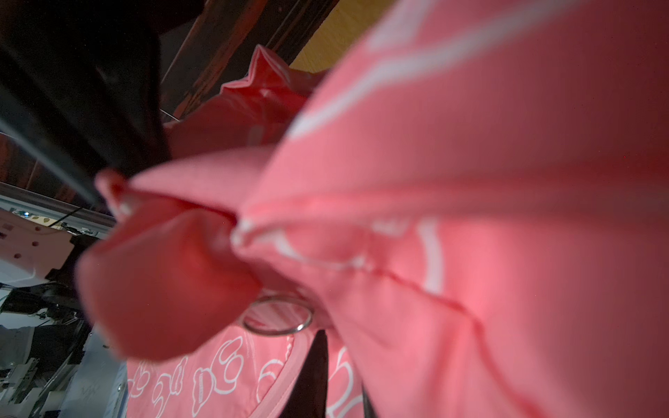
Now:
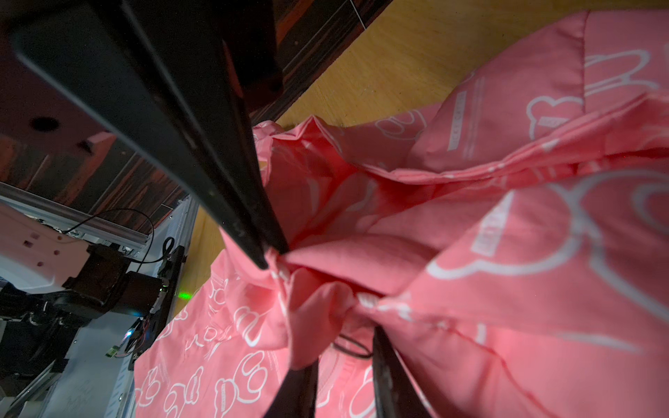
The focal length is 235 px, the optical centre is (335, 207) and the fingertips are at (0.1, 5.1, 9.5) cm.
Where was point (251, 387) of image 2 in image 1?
[227, 376]
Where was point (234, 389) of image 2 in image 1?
[211, 379]
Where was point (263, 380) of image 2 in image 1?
[239, 369]
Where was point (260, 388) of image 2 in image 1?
[236, 377]
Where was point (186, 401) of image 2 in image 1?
[171, 392]
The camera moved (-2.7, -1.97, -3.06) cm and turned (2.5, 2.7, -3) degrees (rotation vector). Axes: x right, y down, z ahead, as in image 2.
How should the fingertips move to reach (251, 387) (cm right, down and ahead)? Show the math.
Same point in image 1: (227, 376)
Lens distortion: small
Without the rotation = (227, 376) rotated by (-2.5, -2.7, 3) degrees = (200, 390)
Parallax in x = 200 - 251 = -51 px
Pixels from centre = 200 - 335 = -135 px
Depth = (focal length × move right - pixels from centre × move ahead) / parallax = (235 × (-2.7) - (-135) × (-3.06)) / (-51) = (-634.5 - 413.1) / (-51) = -1047.6 / (-51) = 20.5 cm
Right of the camera ≈ -7.4 cm
Down from the camera ≈ 14.7 cm
From the fingertips = (right, down, depth) - fingertips = (-7.4, 14.7, 20.5) - (0.1, 5.1, 9.5) = (-7.5, 9.6, 11.0) cm
Between the fingers? no
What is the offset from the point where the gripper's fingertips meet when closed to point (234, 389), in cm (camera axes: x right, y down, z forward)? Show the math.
Same point in image 1: (211, 379)
Lens distortion: small
Without the rotation = (211, 379) rotated by (-2.5, -2.7, 3) degrees = (182, 393)
Parallax in x = 182 - 234 = -52 px
Pixels from centre = 182 - 335 = -153 px
Depth = (focal length × move right - pixels from centre × move ahead) / parallax = (235 × (-2.7) - (-153) × (-3.06)) / (-52) = (-634.5 - 468.18) / (-52) = -1102.68 / (-52) = 21.2 cm
Right of the camera ≈ -9.2 cm
Down from the camera ≈ 15.4 cm
From the fingertips = (right, down, depth) - fingertips = (-9.2, 15.4, 21.2) - (0.1, 5.1, 9.5) = (-9.3, 10.3, 11.7) cm
Between the fingers? no
